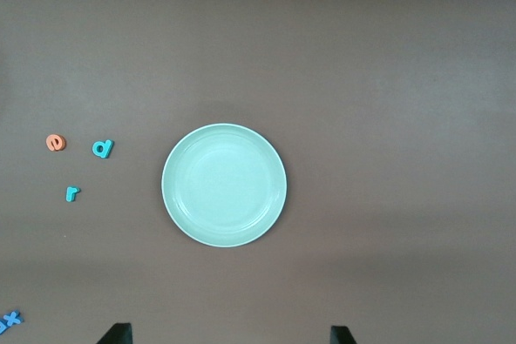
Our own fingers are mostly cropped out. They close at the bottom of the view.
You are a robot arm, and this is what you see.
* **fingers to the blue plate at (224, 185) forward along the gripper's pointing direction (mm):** 405
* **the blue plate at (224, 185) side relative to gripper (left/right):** left
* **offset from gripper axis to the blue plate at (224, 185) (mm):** left 39 and up 55
